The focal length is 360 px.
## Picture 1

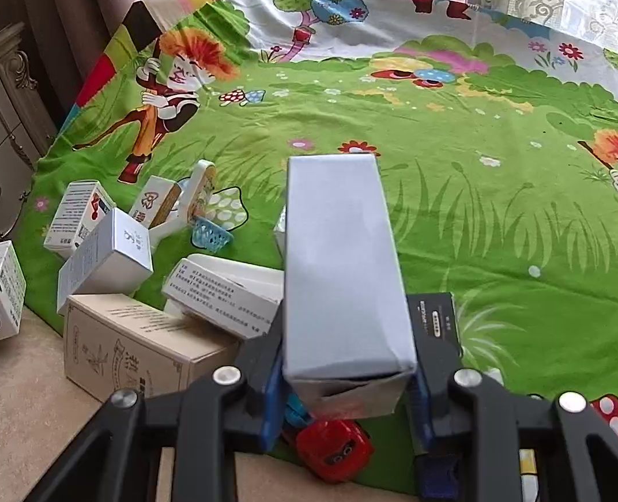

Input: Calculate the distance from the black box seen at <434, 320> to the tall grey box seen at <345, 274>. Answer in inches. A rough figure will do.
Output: 4 inches.
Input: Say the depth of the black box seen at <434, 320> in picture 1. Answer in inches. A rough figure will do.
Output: 7 inches.
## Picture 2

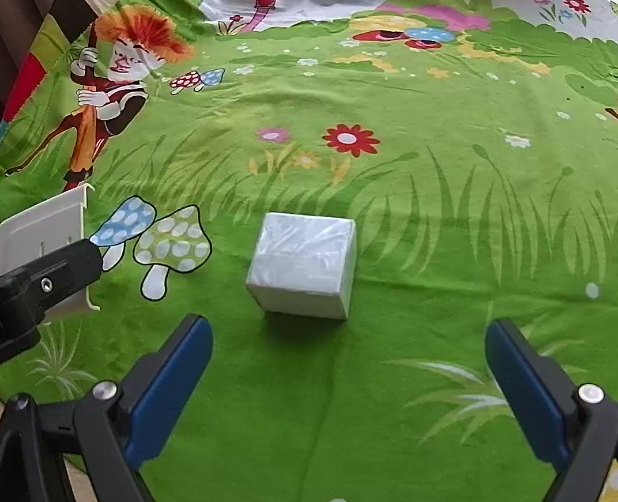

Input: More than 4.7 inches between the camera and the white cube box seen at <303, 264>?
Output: Yep.
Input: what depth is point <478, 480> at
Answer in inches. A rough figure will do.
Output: 5 inches.
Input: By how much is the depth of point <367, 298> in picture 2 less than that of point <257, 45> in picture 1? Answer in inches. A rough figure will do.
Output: 12 inches.
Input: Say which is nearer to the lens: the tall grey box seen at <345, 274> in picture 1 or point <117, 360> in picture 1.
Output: The tall grey box seen at <345, 274> in picture 1.
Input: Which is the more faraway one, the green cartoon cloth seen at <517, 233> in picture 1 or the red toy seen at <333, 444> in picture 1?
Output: The green cartoon cloth.
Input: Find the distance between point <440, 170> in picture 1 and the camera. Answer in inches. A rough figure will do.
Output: 12 inches.
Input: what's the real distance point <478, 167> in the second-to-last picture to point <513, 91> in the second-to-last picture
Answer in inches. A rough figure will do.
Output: 8 inches.
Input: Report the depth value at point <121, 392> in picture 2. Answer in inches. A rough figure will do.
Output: 3 inches.
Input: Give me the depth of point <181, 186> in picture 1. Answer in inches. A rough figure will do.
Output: 12 inches.
